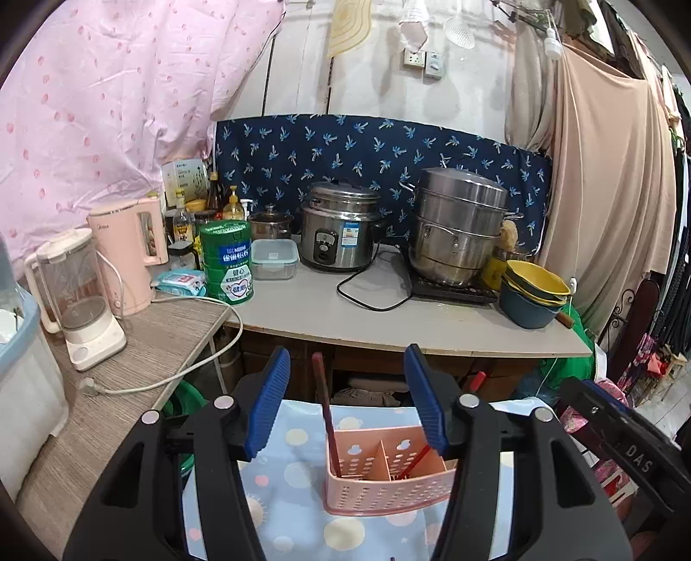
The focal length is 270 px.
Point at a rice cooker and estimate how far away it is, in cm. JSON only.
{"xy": [339, 233], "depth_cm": 76.2}
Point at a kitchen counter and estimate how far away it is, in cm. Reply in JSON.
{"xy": [389, 319], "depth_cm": 63.4}
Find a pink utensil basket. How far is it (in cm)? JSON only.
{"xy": [389, 488], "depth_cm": 20.1}
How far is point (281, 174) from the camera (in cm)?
99.6
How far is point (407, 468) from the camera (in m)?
0.257
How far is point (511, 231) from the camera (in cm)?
76.6
